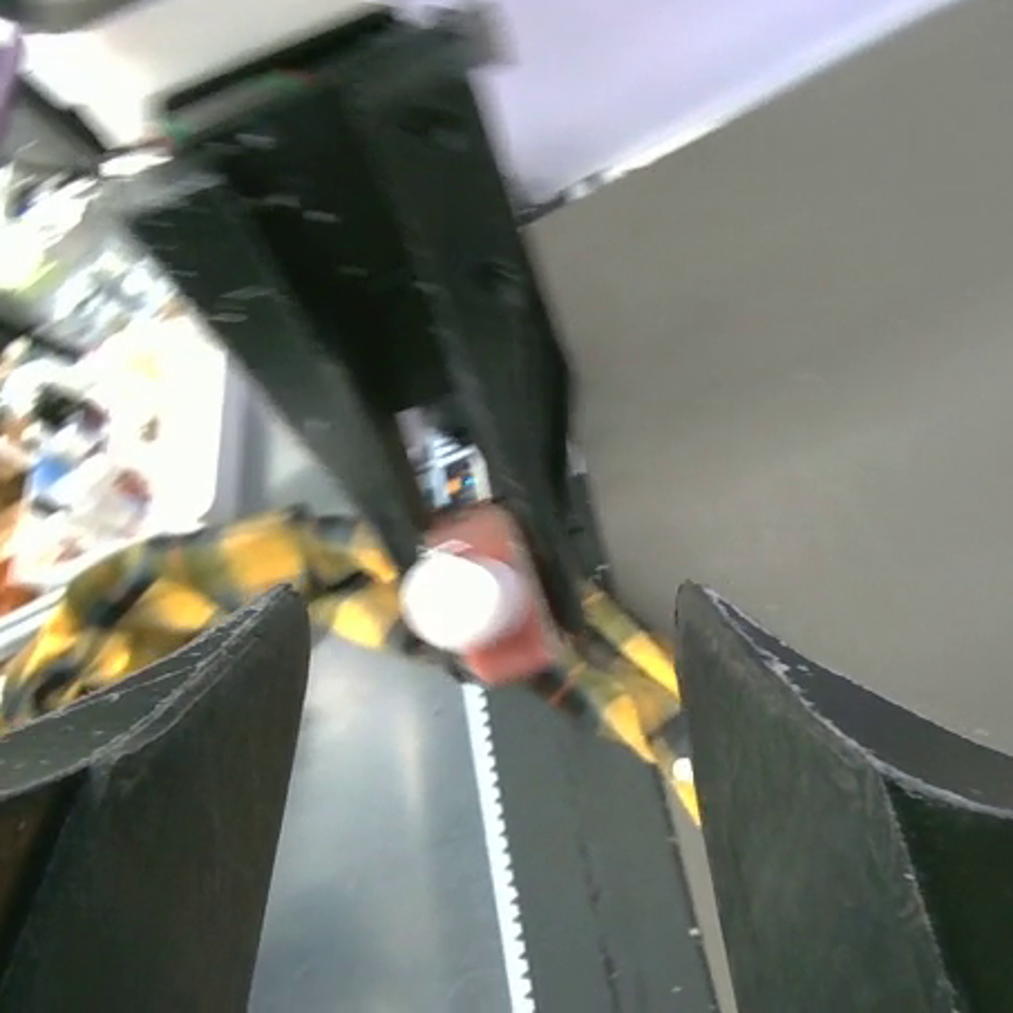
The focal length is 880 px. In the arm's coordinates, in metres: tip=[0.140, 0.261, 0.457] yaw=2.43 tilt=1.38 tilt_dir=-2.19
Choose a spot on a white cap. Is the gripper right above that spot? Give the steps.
White cap: at (461, 604)
Where the gripper would land: (825, 842)
Error right in the picture ≈ -0.010 m
Error up in the picture ≈ 0.004 m
Picture right, in the arm's axes = (cos(yaw), sin(yaw)) = (cos(2.43), sin(2.43)) = (-0.757, 0.653)
Picture up, in the arm's axes = (-sin(yaw), cos(yaw)) = (-0.653, -0.757)
Move = error right × picture right + error up × picture up = -0.010 × (-0.757, 0.653) + 0.004 × (-0.653, -0.757) = (0.005, -0.010) m
Goal = tip + move = (0.140, 0.261) + (0.005, -0.010) = (0.145, 0.251) m
Length of the move = √(0.005² + (-0.010)²) = 0.011 m
Lined up (within 0.02 m)? 0.011 < 0.02, so yes
